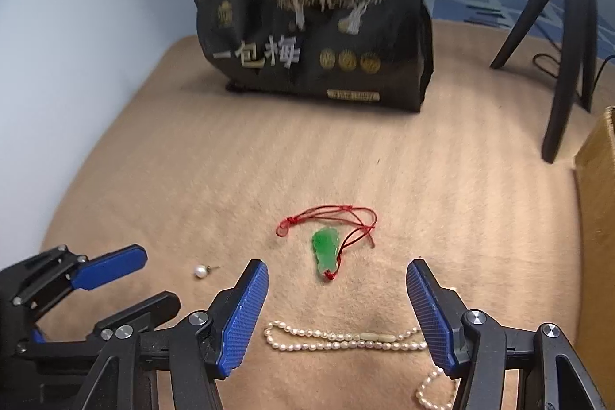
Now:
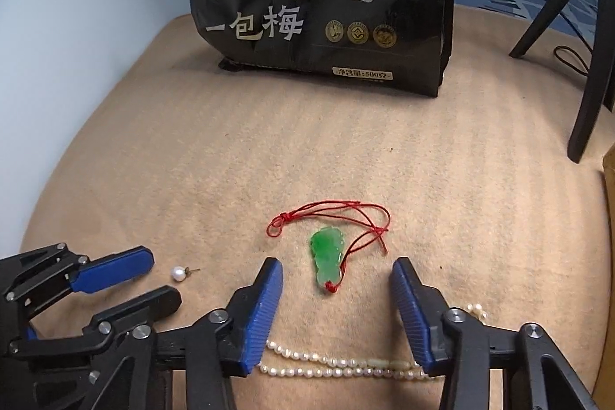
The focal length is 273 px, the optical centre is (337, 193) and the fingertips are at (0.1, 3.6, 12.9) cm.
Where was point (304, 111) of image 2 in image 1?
[304, 129]
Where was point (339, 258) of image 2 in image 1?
[335, 252]
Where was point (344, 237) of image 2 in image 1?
[340, 235]
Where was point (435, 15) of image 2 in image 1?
[412, 43]
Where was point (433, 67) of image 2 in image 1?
[414, 87]
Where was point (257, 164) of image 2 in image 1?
[265, 177]
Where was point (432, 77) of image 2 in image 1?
[413, 96]
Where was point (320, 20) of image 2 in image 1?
[315, 49]
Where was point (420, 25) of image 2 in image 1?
[400, 53]
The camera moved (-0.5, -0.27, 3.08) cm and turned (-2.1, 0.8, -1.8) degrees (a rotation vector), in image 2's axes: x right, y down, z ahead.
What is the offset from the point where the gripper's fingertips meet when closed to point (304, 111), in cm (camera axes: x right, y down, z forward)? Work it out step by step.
Same point in image 1: (304, 129)
Lens distortion: small
Without the rotation = (304, 129) rotated by (2.1, -0.8, 1.8) degrees = (302, 117)
Parallax in y = 117 - 111 = 6 px, too small to triangulate
Depth ≈ 19.1 cm
Right of the camera ≈ -2.4 cm
Down from the camera ≈ -5.9 cm
Offset = (right, down, depth) - fingertips = (-2.4, -5.9, 19.1) - (0.1, 3.6, 12.9) = (-2.5, -9.5, 6.2) cm
If I closed now, would that point be between the fingertips? no
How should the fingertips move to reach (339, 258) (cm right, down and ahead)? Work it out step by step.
Same point in image 1: (335, 252)
Lens distortion: small
Without the rotation = (335, 252) rotated by (2.1, -0.8, 1.8) degrees = (330, 241)
Parallax in y = 241 - 258 = -17 px
Pixels from centre = 241 - 193 = 48 px
Depth = (focal length * move down - pixels from centre * move ahead) / parallax = (273 * (-0.27) - 48 * 3.08) / (-17) = (-73.71 - 147.84) / (-17) = -221.55 / (-17) = 13.0 cm
Right of the camera = (x - centre x) * depth / focal length = (339 - 337) * 13.0 / 273 = 0.1 cm
Down from the camera = (y - centre y) * depth / focal length = (258 - 193) * 13.0 / 273 = 3.1 cm
Offset = (right, down, depth) - fingertips = (0.1, 3.1, 13.0) - (0.1, 3.6, 12.9) = (0.0, -0.5, 0.1) cm
If I closed now, would that point be between the fingertips? yes
